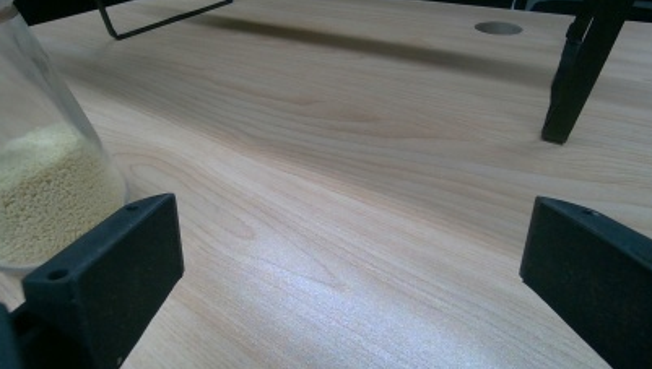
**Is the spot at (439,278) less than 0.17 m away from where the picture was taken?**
yes

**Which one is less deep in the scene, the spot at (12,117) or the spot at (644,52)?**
The spot at (12,117).

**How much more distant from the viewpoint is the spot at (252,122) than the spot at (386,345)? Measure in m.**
By about 0.100 m.

